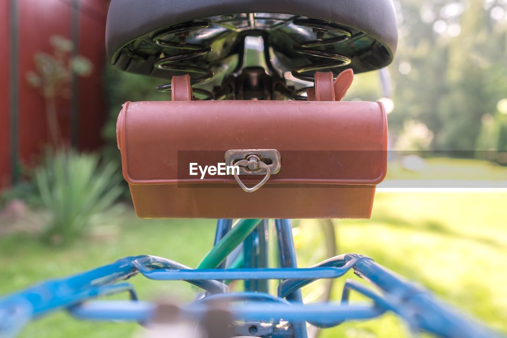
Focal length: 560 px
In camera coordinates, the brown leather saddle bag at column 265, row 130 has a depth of 34 cm.
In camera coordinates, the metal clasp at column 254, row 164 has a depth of 34 cm.
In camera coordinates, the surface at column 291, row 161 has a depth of 35 cm.
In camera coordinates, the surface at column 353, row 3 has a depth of 35 cm.
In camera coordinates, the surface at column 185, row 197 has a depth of 36 cm.
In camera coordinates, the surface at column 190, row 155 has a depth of 35 cm.
